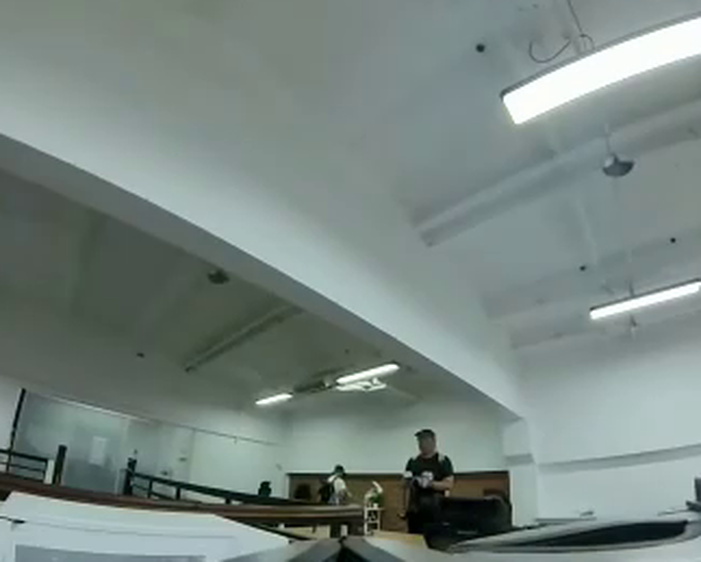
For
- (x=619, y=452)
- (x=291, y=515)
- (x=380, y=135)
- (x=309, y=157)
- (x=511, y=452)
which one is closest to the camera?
(x=291, y=515)

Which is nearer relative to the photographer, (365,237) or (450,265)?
(365,237)

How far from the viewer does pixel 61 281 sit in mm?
3892

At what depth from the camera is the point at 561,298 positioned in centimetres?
370.4

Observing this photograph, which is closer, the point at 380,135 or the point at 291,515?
the point at 291,515

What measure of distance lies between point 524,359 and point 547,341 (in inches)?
17.53

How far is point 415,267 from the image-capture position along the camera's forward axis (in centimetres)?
302.3

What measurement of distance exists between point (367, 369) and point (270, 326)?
5.435ft

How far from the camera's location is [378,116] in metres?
2.623

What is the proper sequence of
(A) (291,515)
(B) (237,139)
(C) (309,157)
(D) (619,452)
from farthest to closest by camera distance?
(D) (619,452), (C) (309,157), (B) (237,139), (A) (291,515)

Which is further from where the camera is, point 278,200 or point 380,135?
point 380,135

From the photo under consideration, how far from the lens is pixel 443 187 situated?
308.8cm

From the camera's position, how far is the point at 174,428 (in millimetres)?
5205

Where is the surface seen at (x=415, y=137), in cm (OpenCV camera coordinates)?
(53.0, -119.5, 274.3)

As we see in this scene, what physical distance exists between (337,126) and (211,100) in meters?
1.070

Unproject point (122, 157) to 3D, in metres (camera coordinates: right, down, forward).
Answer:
(-0.991, -0.610, 1.320)

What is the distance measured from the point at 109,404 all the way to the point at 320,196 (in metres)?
5.261

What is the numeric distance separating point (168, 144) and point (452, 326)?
9.103 feet

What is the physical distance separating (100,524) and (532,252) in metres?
4.063

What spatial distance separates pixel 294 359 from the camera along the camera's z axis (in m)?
5.699

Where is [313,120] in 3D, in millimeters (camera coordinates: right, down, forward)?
(-280, -1303, 2654)

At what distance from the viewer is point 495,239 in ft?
11.289

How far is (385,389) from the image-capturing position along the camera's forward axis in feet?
18.765
